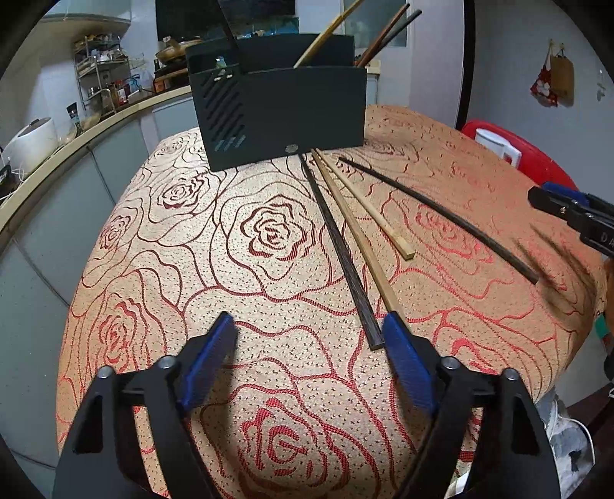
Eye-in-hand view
Input: depth check: point (246,419) beyond point (158,255)? (yes/no)
Output: no
Input: From where the camera sits, does point (349,390) lie nearer than point (432,418)? (yes/no)
Output: no
Input: Let me know the depth of point (167,252).
Output: 16.9 centimetres
Input: What is the depth value of point (221,115)?
Output: 21.7 centimetres
Input: is point (322,409) closer than 4.4 centimetres to the camera
(yes/no)
Output: no
